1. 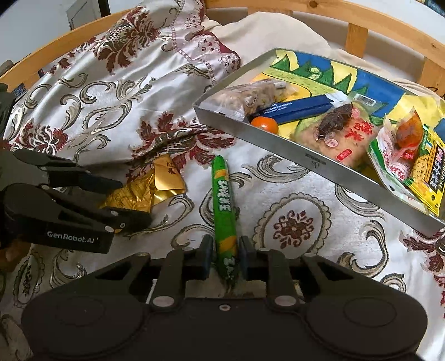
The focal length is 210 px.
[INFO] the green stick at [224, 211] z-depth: 16.5 cm
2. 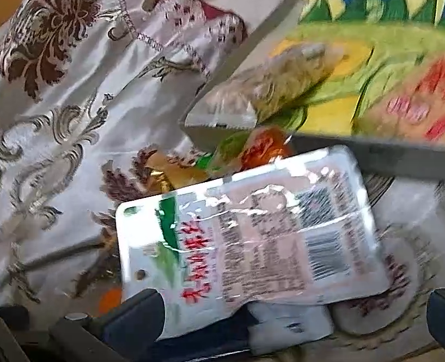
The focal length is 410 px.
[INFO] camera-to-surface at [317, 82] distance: 34.8 cm
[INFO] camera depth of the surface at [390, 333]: 18.1 cm
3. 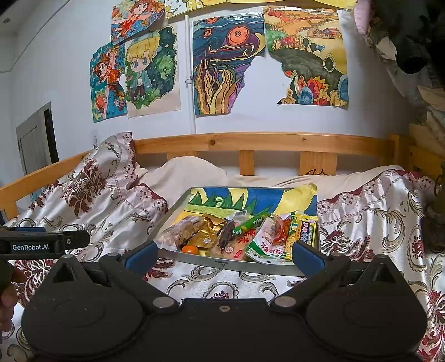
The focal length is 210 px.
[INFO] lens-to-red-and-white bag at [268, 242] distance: 36.5 cm
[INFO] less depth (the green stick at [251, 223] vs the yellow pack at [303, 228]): the yellow pack
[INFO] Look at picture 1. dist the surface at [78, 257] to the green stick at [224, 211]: 15.4 cm
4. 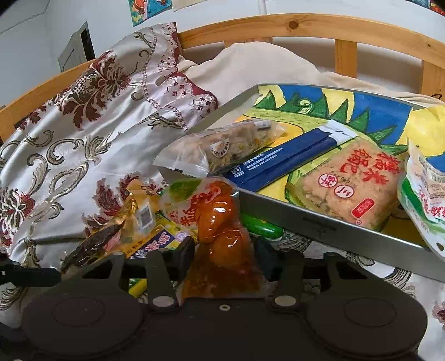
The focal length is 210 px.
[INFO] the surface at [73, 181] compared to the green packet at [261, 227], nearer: the green packet at [261, 227]
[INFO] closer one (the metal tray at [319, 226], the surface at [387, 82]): the metal tray at [319, 226]
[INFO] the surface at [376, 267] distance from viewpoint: 11.4 cm
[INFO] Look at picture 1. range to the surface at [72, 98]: 27.4 cm
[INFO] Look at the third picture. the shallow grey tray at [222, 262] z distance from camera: 35.7 cm
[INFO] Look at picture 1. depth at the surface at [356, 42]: 29.5 cm
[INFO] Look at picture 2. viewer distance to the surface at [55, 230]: 30.7 cm
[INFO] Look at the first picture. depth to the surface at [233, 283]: 13.0 cm
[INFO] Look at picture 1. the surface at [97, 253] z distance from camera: 16.4 cm
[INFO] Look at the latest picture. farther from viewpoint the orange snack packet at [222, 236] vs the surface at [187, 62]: the surface at [187, 62]
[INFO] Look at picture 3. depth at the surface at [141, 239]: 46.2 cm
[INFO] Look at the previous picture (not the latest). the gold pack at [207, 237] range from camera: 42.8 cm
